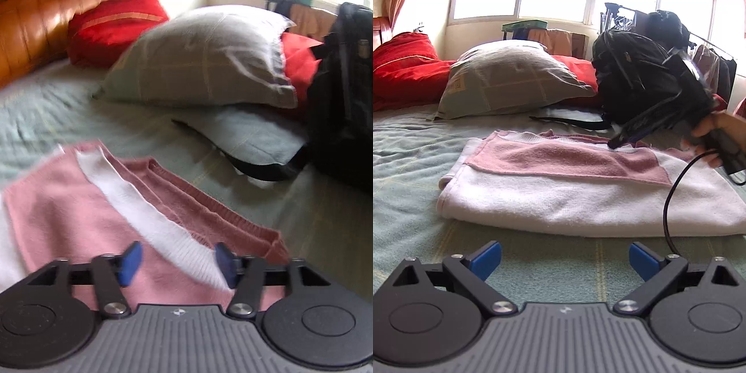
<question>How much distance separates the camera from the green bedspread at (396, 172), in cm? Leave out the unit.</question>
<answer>27.6</answer>
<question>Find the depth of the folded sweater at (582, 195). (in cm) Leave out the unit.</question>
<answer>24.6</answer>
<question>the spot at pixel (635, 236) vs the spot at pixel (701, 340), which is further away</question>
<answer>spot at pixel (635, 236)</answer>
